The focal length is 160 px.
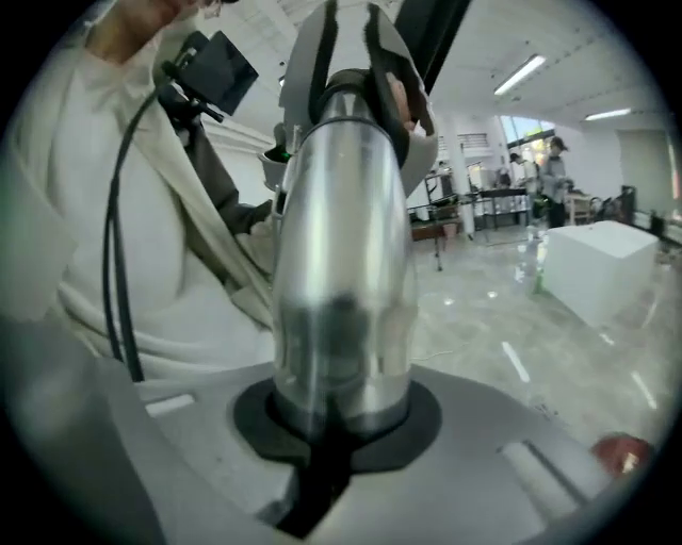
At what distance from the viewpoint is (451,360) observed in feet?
2.64

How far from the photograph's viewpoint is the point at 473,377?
0.65 meters

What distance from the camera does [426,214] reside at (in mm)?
3326
